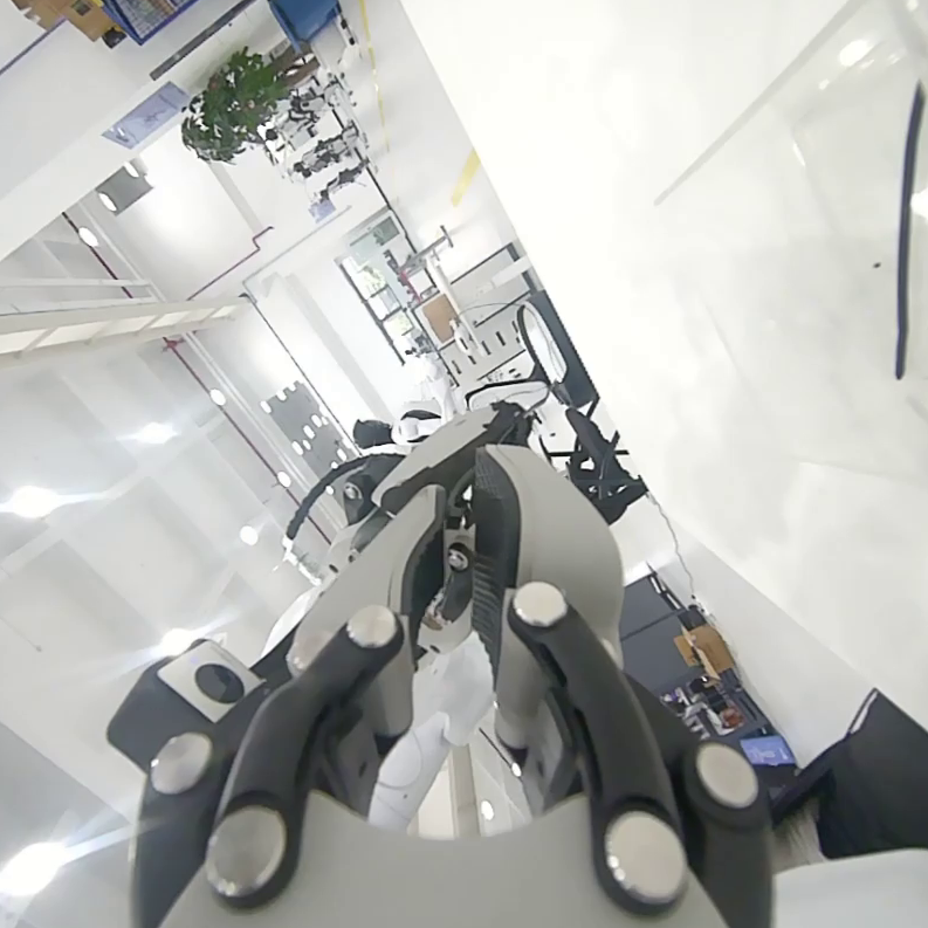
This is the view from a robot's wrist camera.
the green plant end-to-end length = 1.05 m.
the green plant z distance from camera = 4.75 m.
